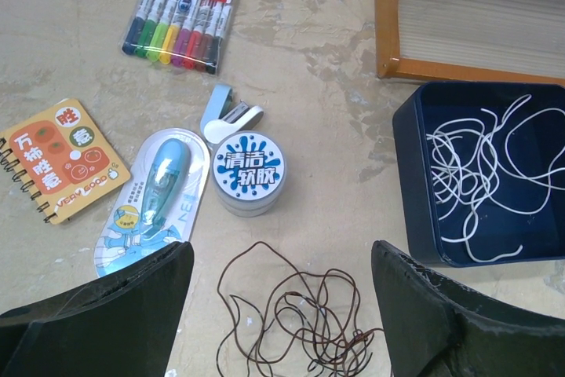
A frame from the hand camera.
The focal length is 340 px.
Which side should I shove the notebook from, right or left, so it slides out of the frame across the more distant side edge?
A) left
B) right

A

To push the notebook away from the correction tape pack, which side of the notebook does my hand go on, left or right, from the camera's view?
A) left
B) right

B

